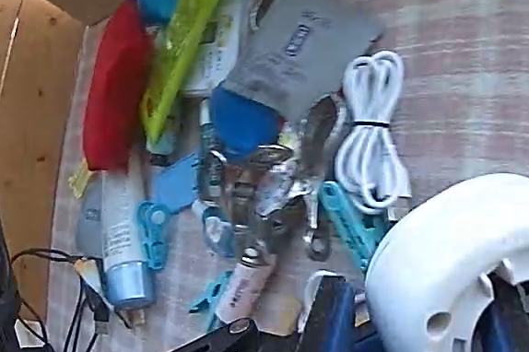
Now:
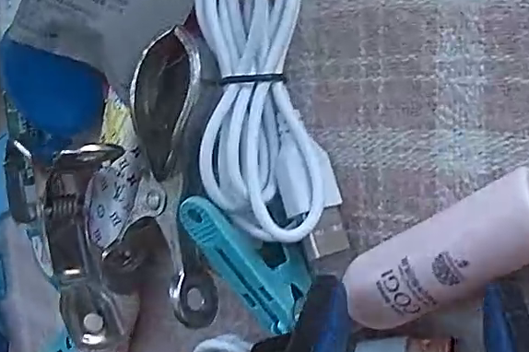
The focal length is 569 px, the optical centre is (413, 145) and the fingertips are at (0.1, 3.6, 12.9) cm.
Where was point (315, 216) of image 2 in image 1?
[393, 198]
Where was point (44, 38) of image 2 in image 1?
[249, 90]
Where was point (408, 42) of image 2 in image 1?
[455, 112]
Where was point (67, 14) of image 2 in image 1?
[268, 78]
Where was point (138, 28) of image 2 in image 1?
[310, 91]
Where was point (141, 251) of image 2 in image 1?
[287, 222]
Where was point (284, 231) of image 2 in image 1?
[376, 203]
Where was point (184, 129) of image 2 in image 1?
[328, 149]
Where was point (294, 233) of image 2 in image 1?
[381, 204]
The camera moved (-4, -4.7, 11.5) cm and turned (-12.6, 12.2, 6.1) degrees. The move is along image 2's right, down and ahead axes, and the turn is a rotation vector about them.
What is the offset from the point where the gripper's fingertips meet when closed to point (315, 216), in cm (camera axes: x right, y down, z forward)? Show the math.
Match in image 1: (393, 198)
Lens distortion: small
Corrected for the turn = (393, 198) rotated by (12.6, -12.2, -6.1) degrees = (268, 80)
Parallax in y = 80 - 216 = -136 px
Pixels from centre = 80 - 145 = -65 px
Depth = (focal length * move down - pixels from centre * move ahead) / parallax = (569 * (-4.7) - (-65) * 11.5) / (-136) = (-2674.3 - (-747.5)) / (-136) = -1926.8 / (-136) = 14.2 cm
Right of the camera = (x - centre x) * depth / focal length = (315 - 413) * 14.2 / 569 = -2.4 cm
Down from the camera = (y - centre y) * depth / focal length = (216 - 145) * 14.2 / 569 = 1.8 cm
From the fingertips = (right, down, depth) - fingertips = (-2.4, 1.8, 14.2) - (0.1, 3.6, 12.9) = (-2.5, -1.8, 1.3) cm
Between the fingers? no
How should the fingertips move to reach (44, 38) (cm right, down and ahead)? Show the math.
Match in image 1: (249, 90)
Lens distortion: too large to triangulate
Estimated depth ≈ 15.7 cm
Right of the camera ≈ -12.2 cm
Down from the camera ≈ -3.5 cm
From the fingertips = (right, down, depth) - fingertips = (-12.2, -3.5, 15.7) - (0.1, 3.6, 12.9) = (-12.3, -7.1, 2.8) cm
Between the fingers? no
